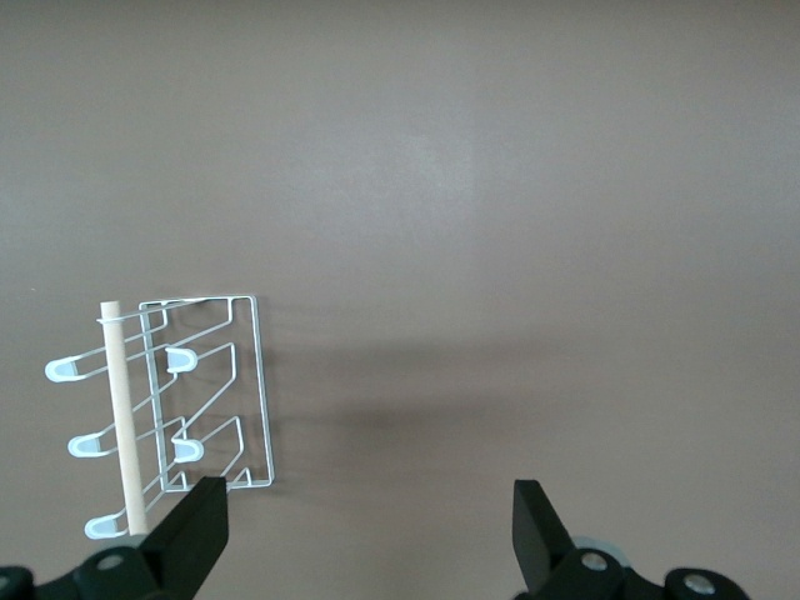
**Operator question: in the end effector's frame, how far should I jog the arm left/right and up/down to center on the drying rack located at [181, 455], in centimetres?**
You'd move 19 cm to the left and 9 cm down.

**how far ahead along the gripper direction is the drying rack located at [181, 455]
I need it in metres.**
Something like 0.26 m.

